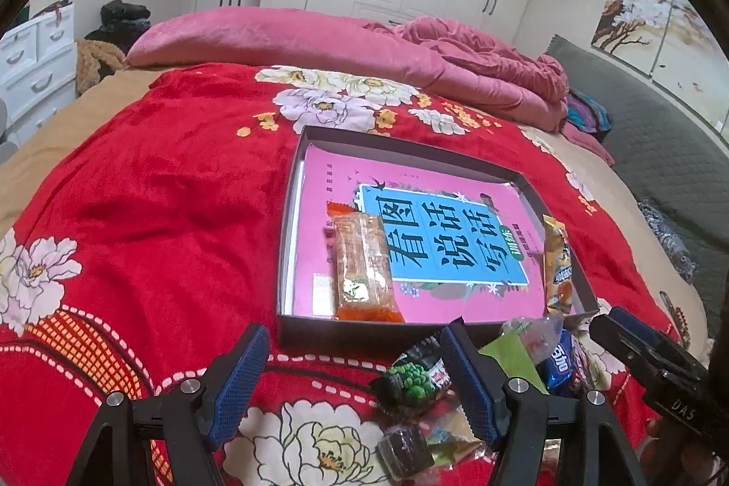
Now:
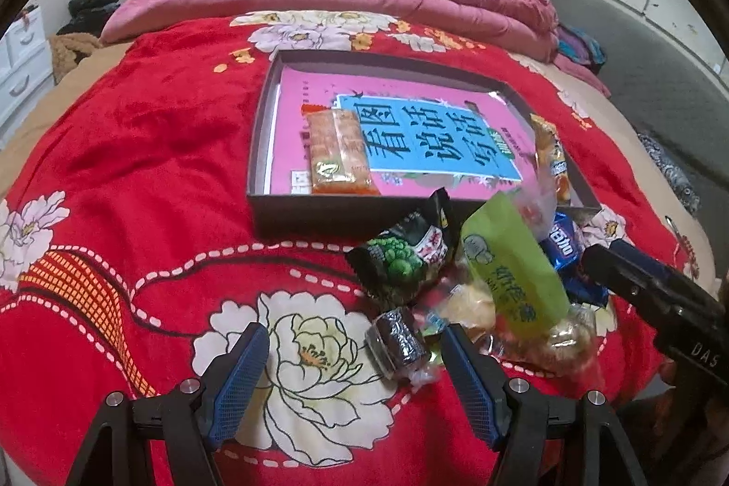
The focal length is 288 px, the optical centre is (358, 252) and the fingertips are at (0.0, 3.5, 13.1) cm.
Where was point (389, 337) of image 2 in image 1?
[400, 450]
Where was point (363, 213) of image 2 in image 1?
[384, 334]
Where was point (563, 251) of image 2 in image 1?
[560, 367]
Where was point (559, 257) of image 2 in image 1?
[555, 374]
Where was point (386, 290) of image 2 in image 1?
[400, 408]
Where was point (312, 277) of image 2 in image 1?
[331, 388]
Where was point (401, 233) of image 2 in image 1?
[417, 356]
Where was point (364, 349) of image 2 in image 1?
[376, 454]
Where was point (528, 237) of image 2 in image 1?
[530, 367]
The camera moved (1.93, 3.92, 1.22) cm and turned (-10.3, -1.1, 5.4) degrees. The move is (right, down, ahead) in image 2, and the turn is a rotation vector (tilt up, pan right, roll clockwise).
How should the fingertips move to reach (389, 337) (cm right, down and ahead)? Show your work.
Same point in image 1: (400, 450)
Lens distortion: too large to triangulate
Depth by eye ≈ 12.8 cm
Right of the camera = (x - centre x) * depth / focal length = (389 - 358) * 12.8 / 288 = 1.4 cm
Down from the camera = (y - centre y) * depth / focal length = (337 - 252) * 12.8 / 288 = 3.8 cm
Offset = (right, down, depth) - fingertips = (1.4, 3.8, 12.8) - (0.0, 3.5, 13.1) = (1.4, 0.3, -0.3) cm
Between the fingers? yes
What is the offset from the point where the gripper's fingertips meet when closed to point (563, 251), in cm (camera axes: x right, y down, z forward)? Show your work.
Same point in image 1: (560, 367)
Lens distortion: too large to triangulate
Depth by eye ≈ 14.7 cm
Right of the camera ≈ 12.9 cm
Down from the camera ≈ -0.1 cm
Offset = (right, down, depth) - fingertips = (12.9, -0.1, 14.7) - (0.0, 3.5, 13.1) = (12.9, -3.6, 1.6) cm
Between the fingers? no
